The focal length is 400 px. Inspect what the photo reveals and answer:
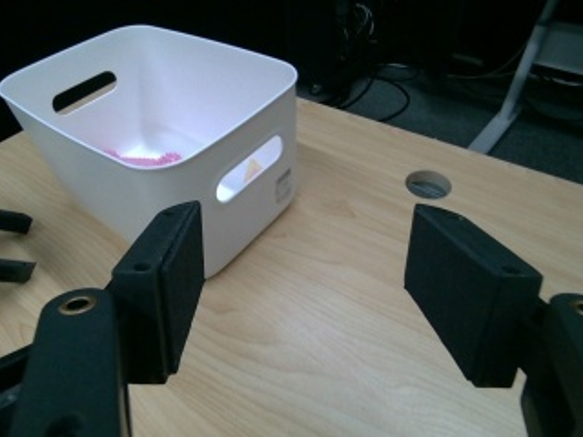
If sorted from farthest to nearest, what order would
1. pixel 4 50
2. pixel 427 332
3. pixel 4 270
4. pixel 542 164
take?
pixel 542 164 → pixel 4 50 → pixel 4 270 → pixel 427 332

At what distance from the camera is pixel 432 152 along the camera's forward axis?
19.50 inches

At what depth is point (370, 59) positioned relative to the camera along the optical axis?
185.0 cm

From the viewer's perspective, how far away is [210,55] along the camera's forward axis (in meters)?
0.410

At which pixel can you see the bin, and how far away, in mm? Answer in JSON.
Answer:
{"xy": [163, 119], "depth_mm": 519}

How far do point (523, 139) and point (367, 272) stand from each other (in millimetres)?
1512

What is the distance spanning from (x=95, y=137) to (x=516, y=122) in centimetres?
168.4

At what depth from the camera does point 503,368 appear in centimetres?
7.9

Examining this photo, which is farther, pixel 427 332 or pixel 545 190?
pixel 545 190

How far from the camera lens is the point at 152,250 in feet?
0.254

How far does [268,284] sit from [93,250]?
193 millimetres

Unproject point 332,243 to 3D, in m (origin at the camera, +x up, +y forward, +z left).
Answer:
(-0.025, 0.400, -0.041)

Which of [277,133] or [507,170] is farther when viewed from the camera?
[507,170]

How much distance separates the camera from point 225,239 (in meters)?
0.347

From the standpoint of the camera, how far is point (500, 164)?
1.549ft

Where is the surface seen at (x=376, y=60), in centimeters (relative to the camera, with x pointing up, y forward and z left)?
(76.2, 193.0, -40.7)

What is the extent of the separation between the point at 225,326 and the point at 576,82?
2049 mm

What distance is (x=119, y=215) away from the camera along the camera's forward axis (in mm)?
354
